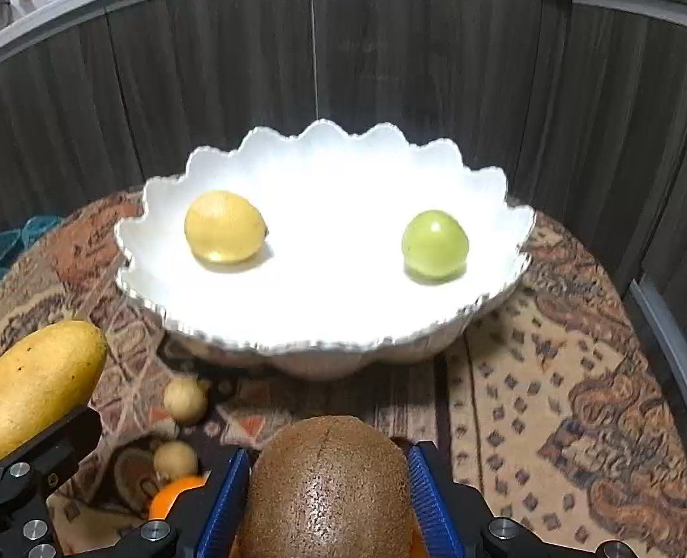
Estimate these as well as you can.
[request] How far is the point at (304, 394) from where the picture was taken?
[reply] 0.225 m
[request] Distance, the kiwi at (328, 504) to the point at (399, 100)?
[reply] 0.734 m
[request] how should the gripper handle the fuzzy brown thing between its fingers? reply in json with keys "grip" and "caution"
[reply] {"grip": "hold it gently around the sides with light, even pressure", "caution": "don't squeeze hard, it could bruise or squash"}
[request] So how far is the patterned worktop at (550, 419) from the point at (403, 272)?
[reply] 0.147 m
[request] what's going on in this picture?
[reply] a gripper is holding a brown fruit over a round table with a patterned cloth, where a scalloped white bowl has a yellow fruit and a green one in it and more fruit sits around it.
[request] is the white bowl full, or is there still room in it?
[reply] it's mostly empty, with plenty of room left.
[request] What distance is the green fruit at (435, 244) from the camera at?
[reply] 0.263 m
